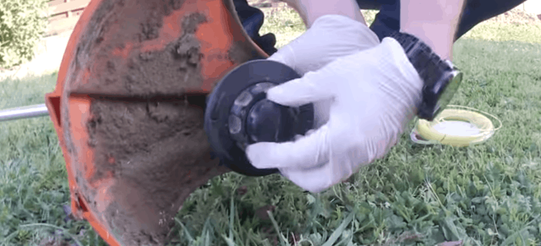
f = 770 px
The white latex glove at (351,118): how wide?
Approximately 10.2cm.
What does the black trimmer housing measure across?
Approximately 11.5cm.
